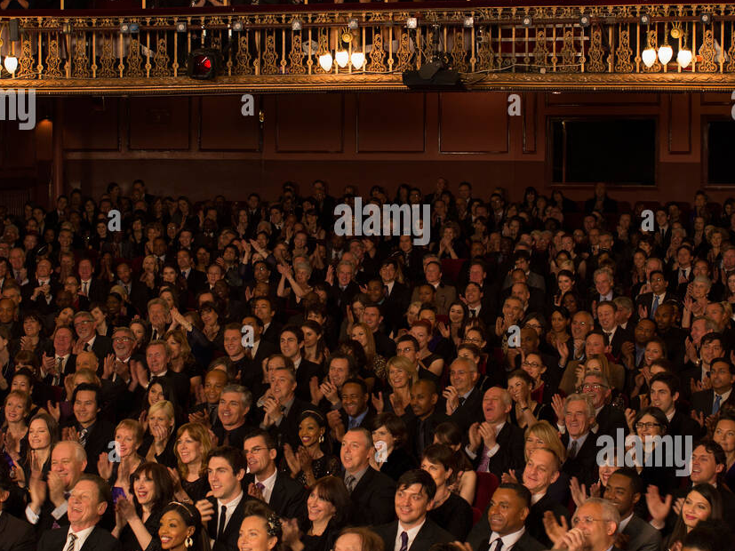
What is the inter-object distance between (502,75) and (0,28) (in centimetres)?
458

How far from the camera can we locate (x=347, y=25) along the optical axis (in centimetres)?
1106

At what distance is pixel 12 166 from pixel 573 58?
8.07m

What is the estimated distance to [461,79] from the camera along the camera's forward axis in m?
10.9

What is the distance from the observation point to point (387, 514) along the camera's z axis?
505 centimetres

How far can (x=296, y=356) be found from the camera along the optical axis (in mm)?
7233

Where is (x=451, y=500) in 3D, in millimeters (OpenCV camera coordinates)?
(326, 870, 4865)

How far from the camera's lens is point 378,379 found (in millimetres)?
7377

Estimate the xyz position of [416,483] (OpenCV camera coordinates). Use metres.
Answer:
(0.17, 0.74, 4.47)

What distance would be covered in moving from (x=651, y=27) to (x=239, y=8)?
365 cm

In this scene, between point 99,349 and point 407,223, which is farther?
point 407,223

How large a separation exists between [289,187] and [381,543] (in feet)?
30.2

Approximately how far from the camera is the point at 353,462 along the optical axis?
5169 mm

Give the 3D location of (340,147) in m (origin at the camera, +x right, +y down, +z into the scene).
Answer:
(-0.34, -1.62, 15.89)

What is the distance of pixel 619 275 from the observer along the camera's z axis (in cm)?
1002

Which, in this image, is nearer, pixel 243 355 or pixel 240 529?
pixel 240 529

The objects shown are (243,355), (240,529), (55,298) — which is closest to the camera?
(240,529)

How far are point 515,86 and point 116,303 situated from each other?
4.25 metres

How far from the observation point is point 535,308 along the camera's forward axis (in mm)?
8630

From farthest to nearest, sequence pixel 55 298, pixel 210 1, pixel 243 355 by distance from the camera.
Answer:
pixel 210 1 → pixel 55 298 → pixel 243 355

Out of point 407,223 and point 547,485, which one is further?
point 407,223

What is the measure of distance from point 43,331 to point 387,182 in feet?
26.3

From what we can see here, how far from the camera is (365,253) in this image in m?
10.3
